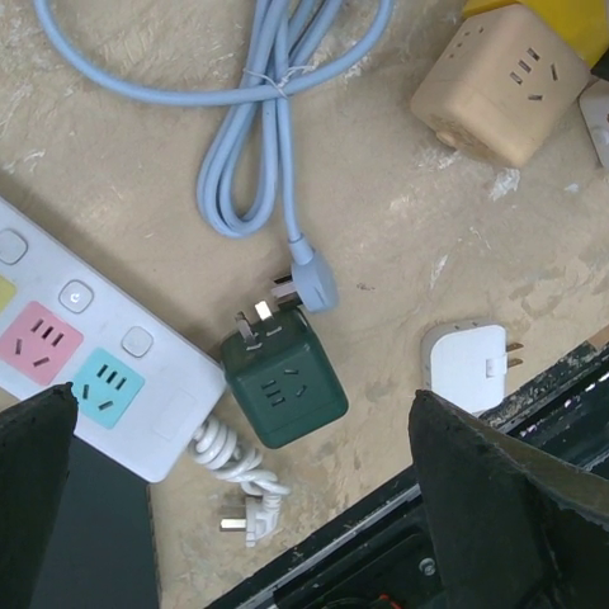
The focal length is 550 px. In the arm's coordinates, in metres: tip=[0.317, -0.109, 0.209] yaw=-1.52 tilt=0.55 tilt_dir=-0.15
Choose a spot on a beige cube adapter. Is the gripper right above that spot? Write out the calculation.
Beige cube adapter: pixel (504, 83)
Spot straight below the gripper: (217, 252)
Gap right in the image ~ 0.136 m
Gap up in the image ~ 0.093 m
Image right, in the arm's axes = (cos(yaw), sin(yaw)) = (cos(-1.52), sin(-1.52)) = (0.051, -0.999)
Image up, in the arm's axes = (-sin(yaw), cos(yaw)) = (0.999, 0.051)
Move = gap right * image right + gap up * image up = 0.136 * (0.051, -0.999) + 0.093 * (0.999, 0.051) = (0.100, -0.131) m
Target = tip + move = (0.317, -0.109) + (0.100, -0.131) = (0.417, -0.240) m
Distance to move = sqrt(0.100**2 + (-0.131)**2) = 0.165 m
Lined up (within 0.02 m)? 0.165 >= 0.02, so no
